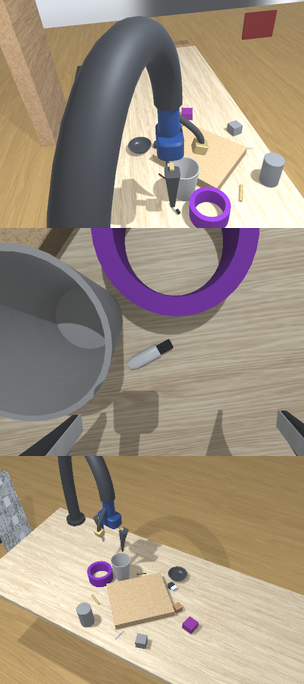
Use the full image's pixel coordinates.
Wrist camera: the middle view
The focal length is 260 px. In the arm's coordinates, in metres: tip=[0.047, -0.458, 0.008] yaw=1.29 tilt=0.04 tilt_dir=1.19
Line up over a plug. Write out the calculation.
Plug: pixel (149, 354)
Going straight down, the gripper lands at: (174, 363)
Offset right in the picture ≈ -0.021 m
Offset up in the picture ≈ 0.011 m
Picture right, in the arm's axes = (cos(yaw), sin(yaw)) = (cos(1.29), sin(1.29)) = (0.277, 0.961)
Picture up, in the arm's axes = (-sin(yaw), cos(yaw)) = (-0.961, 0.277)
Move = offset right * picture right + offset up * picture up = -0.021 * (0.277, 0.961) + 0.011 * (-0.961, 0.277) = (-0.016, -0.017) m
Target = tip + move = (0.047, -0.458) + (-0.016, -0.017) = (0.031, -0.475) m
Length of the move = sqrt((-0.016)^2 + (-0.017)^2) = 0.023 m
Lined up to begin with (within 0.02 m)? 0.023 >= 0.02, so no
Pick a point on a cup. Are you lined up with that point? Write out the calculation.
Cup: pixel (45, 334)
Going straight down, the gripper lands at: (174, 363)
Offset right in the picture ≈ -0.094 m
Offset up in the picture ≈ 0.031 m
Picture right, in the arm's axes = (cos(yaw), sin(yaw)) = (cos(1.29), sin(1.29)) = (0.277, 0.961)
Picture up, in the arm's axes = (-sin(yaw), cos(yaw)) = (-0.961, 0.277)
Move = offset right * picture right + offset up * picture up = -0.094 * (0.277, 0.961) + 0.031 * (-0.961, 0.277) = (-0.056, -0.082) m
Target = tip + move = (0.047, -0.458) + (-0.056, -0.082) = (-0.009, -0.540) m
Length of the move = sqrt((-0.056)^2 + (-0.082)^2) = 0.099 m
Lined up (within 0.02 m)? 0.099 >= 0.02, so no
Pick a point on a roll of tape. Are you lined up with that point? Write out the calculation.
Roll of tape: pixel (230, 260)
Going straight down, the gripper lands at: (174, 363)
Offset right in the picture ≈ 0.037 m
Offset up in the picture ≈ 0.078 m
Picture right, in the arm's axes = (cos(yaw), sin(yaw)) = (cos(1.29), sin(1.29)) = (0.277, 0.961)
Picture up, in the arm's axes = (-sin(yaw), cos(yaw)) = (-0.961, 0.277)
Move = offset right * picture right + offset up * picture up = 0.037 * (0.277, 0.961) + 0.078 * (-0.961, 0.277) = (-0.065, 0.057) m
Target = tip + move = (0.047, -0.458) + (-0.065, 0.057) = (-0.018, -0.401) m
Length of the move = sqrt((-0.065)^2 + 0.057^2) = 0.086 m
Lined up (within 0.02 m)? 0.086 >= 0.02, so no
